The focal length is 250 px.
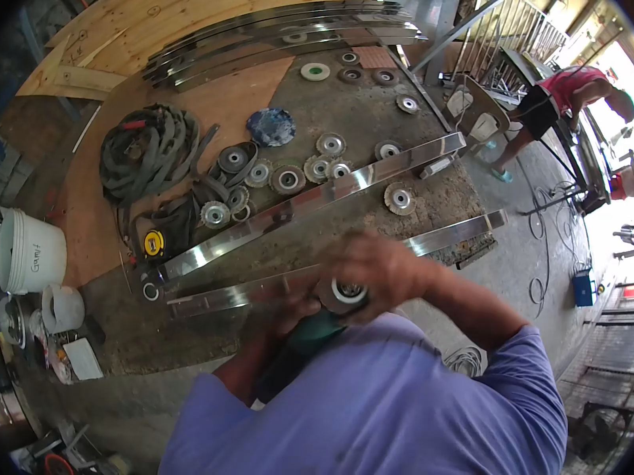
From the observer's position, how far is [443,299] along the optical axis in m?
0.298

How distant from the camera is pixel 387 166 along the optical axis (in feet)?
7.718

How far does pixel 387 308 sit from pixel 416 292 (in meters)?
0.043

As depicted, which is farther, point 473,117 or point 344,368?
point 473,117

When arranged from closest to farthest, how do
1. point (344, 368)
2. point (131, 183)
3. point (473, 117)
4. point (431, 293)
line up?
point (344, 368)
point (431, 293)
point (131, 183)
point (473, 117)

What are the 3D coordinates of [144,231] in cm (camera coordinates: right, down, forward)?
(-49.7, -1.9, 57.6)

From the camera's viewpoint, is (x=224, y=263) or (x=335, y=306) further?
(x=224, y=263)

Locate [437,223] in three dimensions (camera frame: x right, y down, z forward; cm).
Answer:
(33.9, -4.2, 62.9)

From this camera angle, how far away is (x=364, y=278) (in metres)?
0.292

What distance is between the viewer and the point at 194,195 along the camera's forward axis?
1.842 ft

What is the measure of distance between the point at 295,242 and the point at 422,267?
1.189ft

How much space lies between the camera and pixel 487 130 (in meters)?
1.175

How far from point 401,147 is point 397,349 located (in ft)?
1.874

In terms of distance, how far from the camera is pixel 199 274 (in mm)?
570

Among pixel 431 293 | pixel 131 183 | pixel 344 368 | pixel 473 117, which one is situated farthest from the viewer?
pixel 473 117

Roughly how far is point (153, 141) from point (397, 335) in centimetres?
72.0

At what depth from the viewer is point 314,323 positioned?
0.345 metres

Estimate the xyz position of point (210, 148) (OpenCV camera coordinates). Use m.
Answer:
(-0.310, -0.258, 0.628)

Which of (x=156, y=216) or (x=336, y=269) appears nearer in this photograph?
(x=336, y=269)

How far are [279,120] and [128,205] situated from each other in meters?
0.524

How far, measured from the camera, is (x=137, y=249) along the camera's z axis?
0.573 m

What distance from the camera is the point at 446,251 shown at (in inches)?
24.04

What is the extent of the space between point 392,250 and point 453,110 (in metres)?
1.412
